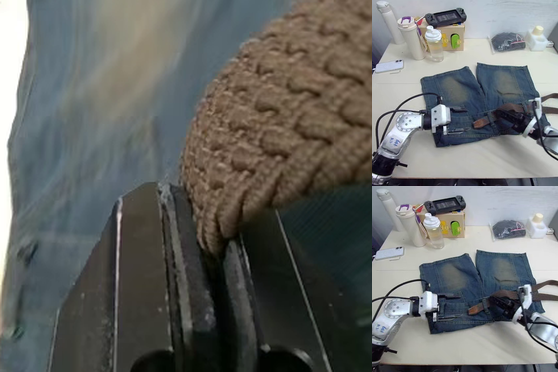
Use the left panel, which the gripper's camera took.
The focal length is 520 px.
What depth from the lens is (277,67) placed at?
68 millimetres

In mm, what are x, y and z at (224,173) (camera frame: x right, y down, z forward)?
(5, -2, 69)

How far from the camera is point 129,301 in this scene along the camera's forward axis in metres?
0.06

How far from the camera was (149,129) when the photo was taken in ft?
0.84

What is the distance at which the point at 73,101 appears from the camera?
0.35 meters

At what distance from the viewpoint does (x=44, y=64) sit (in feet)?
1.41

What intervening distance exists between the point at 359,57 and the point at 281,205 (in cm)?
2.0

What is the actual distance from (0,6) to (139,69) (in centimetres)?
46.2

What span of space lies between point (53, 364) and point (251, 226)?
0.03 meters

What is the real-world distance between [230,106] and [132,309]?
3.1cm

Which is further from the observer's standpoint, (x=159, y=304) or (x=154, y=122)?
(x=154, y=122)

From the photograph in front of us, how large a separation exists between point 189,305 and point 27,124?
15.26 inches

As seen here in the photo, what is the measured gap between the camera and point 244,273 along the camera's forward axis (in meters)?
0.07

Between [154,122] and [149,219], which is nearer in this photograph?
[149,219]

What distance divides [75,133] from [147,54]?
0.08 meters

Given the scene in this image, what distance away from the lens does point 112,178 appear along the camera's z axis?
26.6cm

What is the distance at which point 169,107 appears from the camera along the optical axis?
24.8 cm

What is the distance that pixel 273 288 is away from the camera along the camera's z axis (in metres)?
0.06

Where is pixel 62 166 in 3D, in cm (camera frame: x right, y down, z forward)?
(-8.0, -1.2, 33.0)

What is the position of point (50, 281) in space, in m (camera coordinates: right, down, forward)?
(-0.077, 0.054, 0.289)

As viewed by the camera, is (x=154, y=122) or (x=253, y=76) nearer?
(x=253, y=76)
